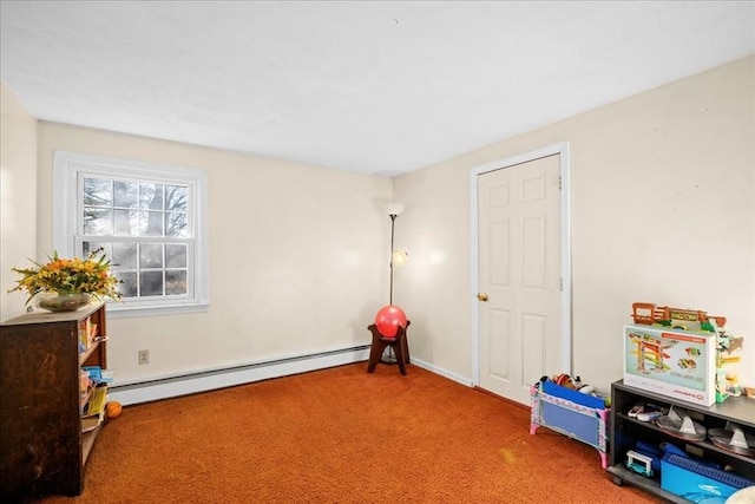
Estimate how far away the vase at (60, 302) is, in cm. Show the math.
Endpoints: (36, 301), (90, 301)
True span ≈ 32.5 cm
Apparent span = 90 − 36 = 54 px
Focal length ≈ 350 px
Depth = focal length × true span ÷ apparent span = 350 × 32.5 ÷ 54 = 210.6 cm
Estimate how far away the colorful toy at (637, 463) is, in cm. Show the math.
Endpoints: (625, 461), (653, 472)
True span ≈ 17.1 cm
Apparent span = √((653 − 625)² + (472 − 461)²) = 30 px
Depth = focal length × true span ÷ apparent span = 350 × 17.1 ÷ 30 = 199.5 cm
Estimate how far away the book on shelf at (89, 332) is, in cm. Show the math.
Endpoints: (88, 317), (86, 351)
True span ≈ 22.0 cm
Apparent span = √((88 − 86)² + (351 − 317)²) = 34 px
Depth = focal length × true span ÷ apparent span = 350 × 22.0 ÷ 34 = 226.5 cm
